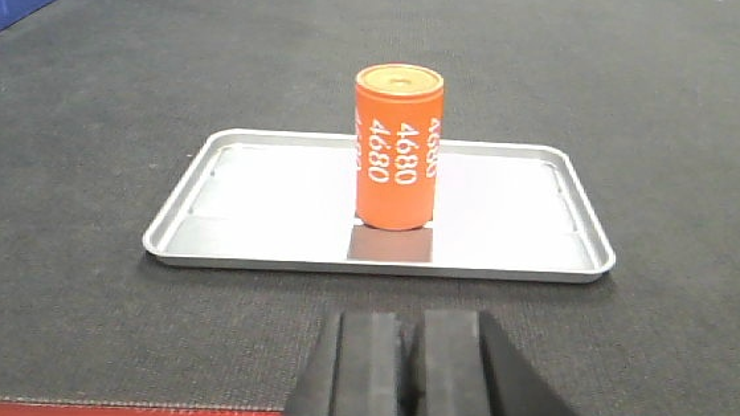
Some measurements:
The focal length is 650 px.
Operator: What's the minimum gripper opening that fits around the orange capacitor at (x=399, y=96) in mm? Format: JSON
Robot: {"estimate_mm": 44}
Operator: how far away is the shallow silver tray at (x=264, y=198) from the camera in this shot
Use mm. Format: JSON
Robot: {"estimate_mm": 386}
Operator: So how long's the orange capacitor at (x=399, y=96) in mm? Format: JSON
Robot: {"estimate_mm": 90}
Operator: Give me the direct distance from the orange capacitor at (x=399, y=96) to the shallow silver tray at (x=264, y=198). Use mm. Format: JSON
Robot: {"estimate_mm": 114}
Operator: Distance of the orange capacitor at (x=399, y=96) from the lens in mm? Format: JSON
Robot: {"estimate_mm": 323}
